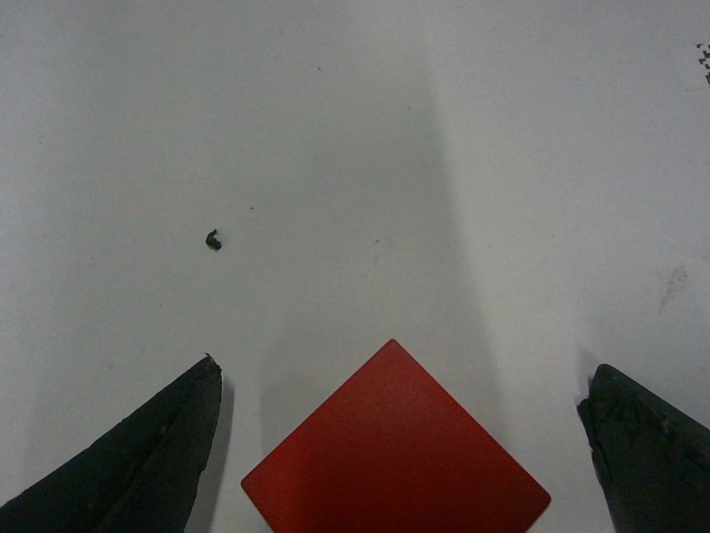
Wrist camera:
- fingertip-to-matte red magnetic block at (391, 458) distance (metres): 0.023
